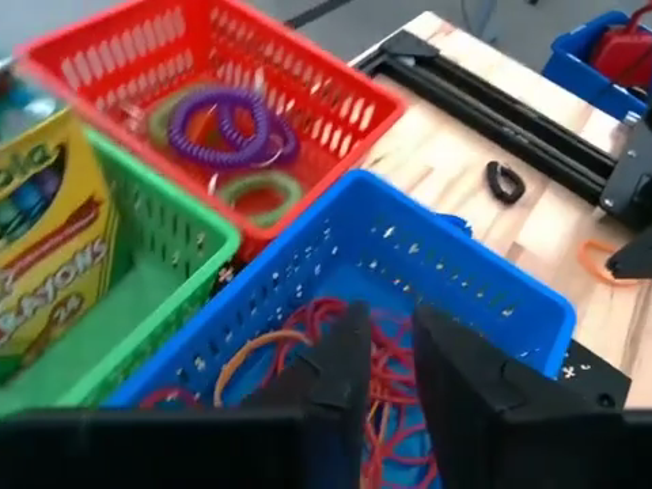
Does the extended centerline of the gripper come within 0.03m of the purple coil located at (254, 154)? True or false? False
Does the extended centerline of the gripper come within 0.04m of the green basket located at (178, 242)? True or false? False
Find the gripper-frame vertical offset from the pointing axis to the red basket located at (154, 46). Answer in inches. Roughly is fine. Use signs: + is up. 3
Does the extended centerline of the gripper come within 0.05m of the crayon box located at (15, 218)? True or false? False
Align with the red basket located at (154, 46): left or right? left
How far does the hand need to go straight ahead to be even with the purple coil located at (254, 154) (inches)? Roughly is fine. 5
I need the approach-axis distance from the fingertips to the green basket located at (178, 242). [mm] 81
